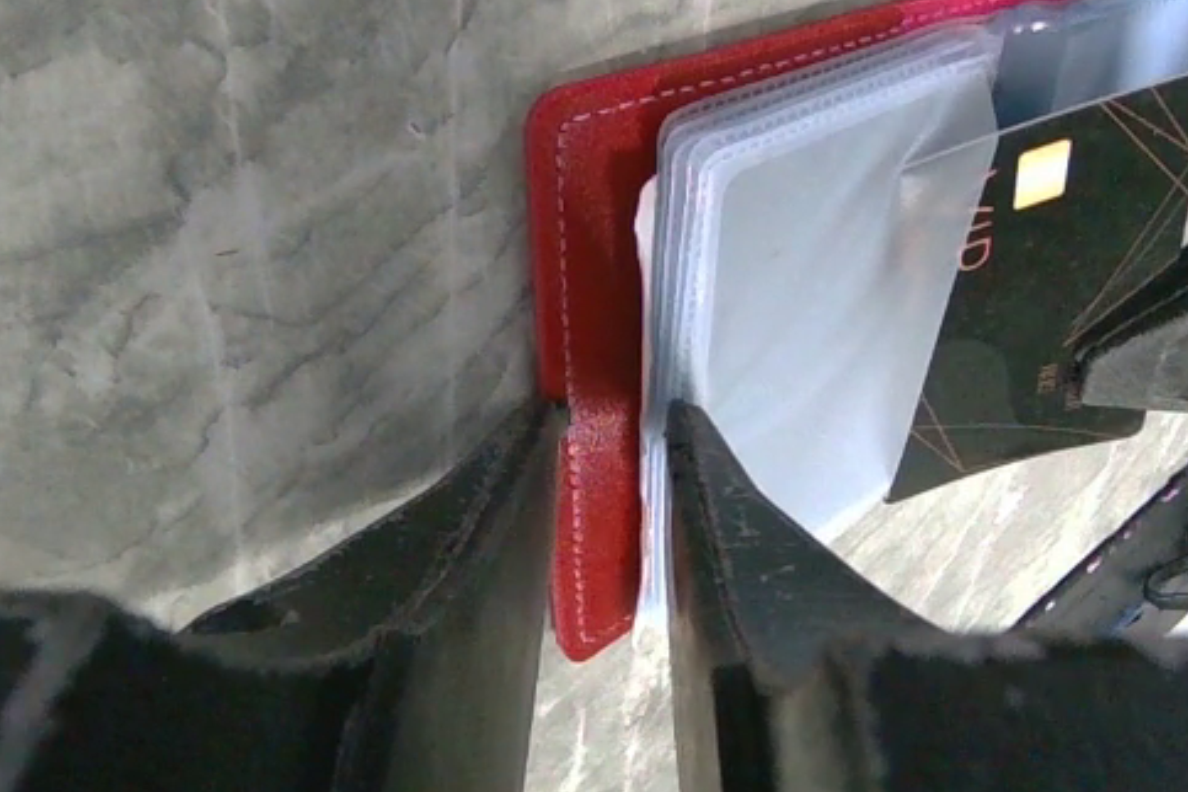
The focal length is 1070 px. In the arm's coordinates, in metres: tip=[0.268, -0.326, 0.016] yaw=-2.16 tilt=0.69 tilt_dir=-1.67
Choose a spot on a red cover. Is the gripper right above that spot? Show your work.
Red cover: pixel (591, 124)
Going straight down, the gripper lands at: (597, 411)
Offset right in the image ≈ -0.001 m
Offset up in the image ≈ 0.045 m
Image right, in the arm's axes = (cos(yaw), sin(yaw)) = (cos(-2.16), sin(-2.16)) = (-0.556, -0.831)
Image up, in the arm's axes = (-sin(yaw), cos(yaw)) = (0.831, -0.556)
Move = offset right * image right + offset up * image up = -0.001 * (-0.556, -0.831) + 0.045 * (0.831, -0.556) = (0.038, -0.024) m
Target = tip + move = (0.268, -0.326) + (0.038, -0.024) = (0.306, -0.350) m
Distance to move = sqrt(0.038^2 + (-0.024)^2) = 0.045 m
Lined up (within 0.02 m)? 0.045 >= 0.02, so no
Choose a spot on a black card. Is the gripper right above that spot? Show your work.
Black card: pixel (1093, 173)
Going straight down, the gripper lands at: (597, 411)
Offset right in the image ≈ 0.095 m
Offset up in the image ≈ 0.014 m
Image right, in the arm's axes = (cos(yaw), sin(yaw)) = (cos(-2.16), sin(-2.16)) = (-0.556, -0.831)
Image up, in the arm's axes = (-sin(yaw), cos(yaw)) = (0.831, -0.556)
Move = offset right * image right + offset up * image up = 0.095 * (-0.556, -0.831) + 0.014 * (0.831, -0.556) = (-0.041, -0.087) m
Target = tip + move = (0.268, -0.326) + (-0.041, -0.087) = (0.227, -0.413) m
Distance to move = sqrt((-0.041)^2 + (-0.087)^2) = 0.096 m
Lined up (within 0.02 m)? 0.096 >= 0.02, so no
